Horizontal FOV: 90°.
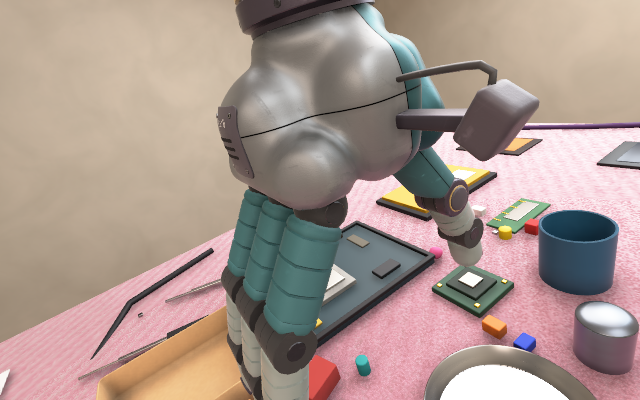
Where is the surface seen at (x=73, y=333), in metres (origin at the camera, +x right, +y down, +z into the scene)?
(-0.555, 0.300, 0.718)

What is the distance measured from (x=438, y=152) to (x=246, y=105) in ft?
3.492

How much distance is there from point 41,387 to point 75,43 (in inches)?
83.50

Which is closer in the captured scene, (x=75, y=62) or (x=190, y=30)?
(x=75, y=62)

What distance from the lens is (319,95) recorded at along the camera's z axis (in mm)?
164

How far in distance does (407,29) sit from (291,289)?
2.931 meters

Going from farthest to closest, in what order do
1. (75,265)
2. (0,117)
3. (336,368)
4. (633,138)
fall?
1. (75,265)
2. (0,117)
3. (633,138)
4. (336,368)

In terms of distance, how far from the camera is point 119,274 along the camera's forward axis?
234.4 centimetres

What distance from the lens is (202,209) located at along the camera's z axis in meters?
2.549

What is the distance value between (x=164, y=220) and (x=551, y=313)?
2.484 metres

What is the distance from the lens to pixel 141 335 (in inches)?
25.42

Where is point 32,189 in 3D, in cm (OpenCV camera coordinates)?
(-179.4, -6.5, 199.1)

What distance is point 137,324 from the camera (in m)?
0.683

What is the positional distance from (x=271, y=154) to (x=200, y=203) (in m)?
2.542

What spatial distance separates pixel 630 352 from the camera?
341 mm

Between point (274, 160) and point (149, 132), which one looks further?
point (149, 132)

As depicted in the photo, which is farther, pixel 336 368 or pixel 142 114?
pixel 142 114

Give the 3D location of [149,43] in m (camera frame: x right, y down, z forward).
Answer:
(-1.142, -1.048, 2.137)

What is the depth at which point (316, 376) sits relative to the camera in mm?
422

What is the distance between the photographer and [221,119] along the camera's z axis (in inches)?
6.95

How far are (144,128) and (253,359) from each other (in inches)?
94.99

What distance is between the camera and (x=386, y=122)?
0.524 ft

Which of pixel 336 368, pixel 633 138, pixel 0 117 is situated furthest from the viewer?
pixel 0 117
